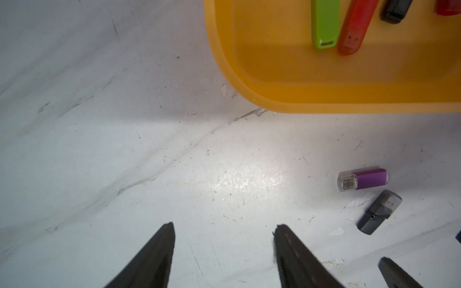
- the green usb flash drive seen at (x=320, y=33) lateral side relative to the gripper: right
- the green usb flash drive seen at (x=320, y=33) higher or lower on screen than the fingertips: higher
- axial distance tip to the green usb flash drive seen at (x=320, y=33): 0.095 m
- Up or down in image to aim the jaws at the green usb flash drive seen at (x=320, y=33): up
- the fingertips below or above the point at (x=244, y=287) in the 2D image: above
